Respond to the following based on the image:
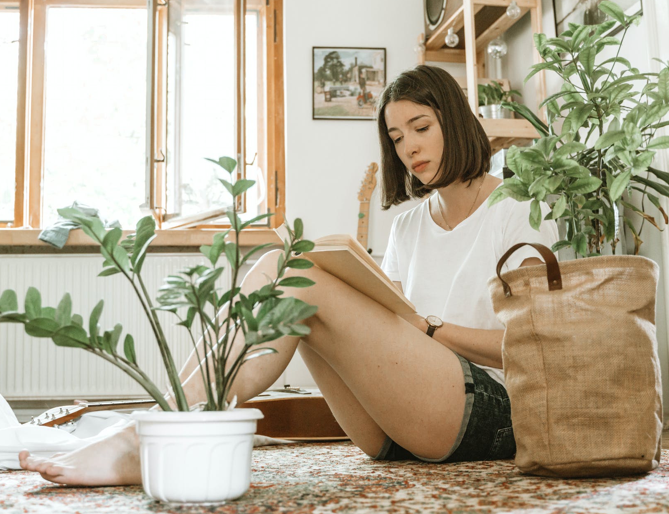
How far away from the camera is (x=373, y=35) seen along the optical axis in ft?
10.5

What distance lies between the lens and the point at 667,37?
1927 mm

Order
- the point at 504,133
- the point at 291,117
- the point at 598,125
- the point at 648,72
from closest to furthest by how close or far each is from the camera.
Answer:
the point at 598,125
the point at 648,72
the point at 504,133
the point at 291,117

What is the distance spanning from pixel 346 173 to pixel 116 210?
1.11 meters

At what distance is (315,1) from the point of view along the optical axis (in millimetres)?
3188

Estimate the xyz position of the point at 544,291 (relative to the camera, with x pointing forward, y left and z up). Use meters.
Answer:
(0.99, -0.30, -0.05)

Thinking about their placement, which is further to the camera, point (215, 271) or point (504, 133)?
point (504, 133)

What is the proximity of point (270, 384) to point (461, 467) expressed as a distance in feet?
1.24

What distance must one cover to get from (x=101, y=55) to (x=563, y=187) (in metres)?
2.72

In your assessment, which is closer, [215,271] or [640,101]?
[215,271]

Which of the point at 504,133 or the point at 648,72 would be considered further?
the point at 504,133

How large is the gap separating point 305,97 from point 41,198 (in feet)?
4.32

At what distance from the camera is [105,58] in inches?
132

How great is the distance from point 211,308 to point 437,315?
174 cm

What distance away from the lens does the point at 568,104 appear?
153 cm

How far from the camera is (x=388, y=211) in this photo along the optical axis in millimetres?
3083

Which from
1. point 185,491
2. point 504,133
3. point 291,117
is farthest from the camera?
point 291,117

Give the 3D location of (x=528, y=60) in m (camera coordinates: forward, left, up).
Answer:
(2.73, -0.76, 0.77)

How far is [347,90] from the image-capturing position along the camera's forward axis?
3150 millimetres

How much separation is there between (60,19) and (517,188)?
9.48 feet

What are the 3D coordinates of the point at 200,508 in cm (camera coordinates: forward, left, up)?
(81, 16, -29)

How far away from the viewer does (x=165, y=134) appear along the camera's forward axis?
9.69 ft

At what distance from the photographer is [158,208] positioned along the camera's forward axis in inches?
118
